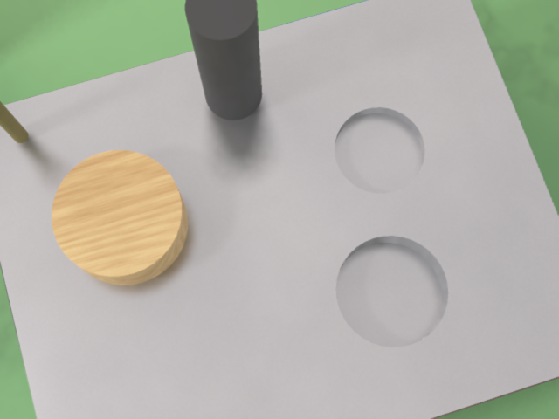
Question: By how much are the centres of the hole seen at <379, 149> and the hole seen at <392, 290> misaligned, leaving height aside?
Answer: Approx. 5.1 cm

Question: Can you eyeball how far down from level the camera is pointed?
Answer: Approx. 76 deg

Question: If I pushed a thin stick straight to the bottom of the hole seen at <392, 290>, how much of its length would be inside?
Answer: Approx. 1.1 cm

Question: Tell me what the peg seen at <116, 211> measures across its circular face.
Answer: Approx. 4.3 cm

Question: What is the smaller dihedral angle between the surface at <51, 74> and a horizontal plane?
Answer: Approx. 0 deg

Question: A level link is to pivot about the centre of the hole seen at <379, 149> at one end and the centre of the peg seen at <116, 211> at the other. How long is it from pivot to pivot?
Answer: Approx. 9.5 cm

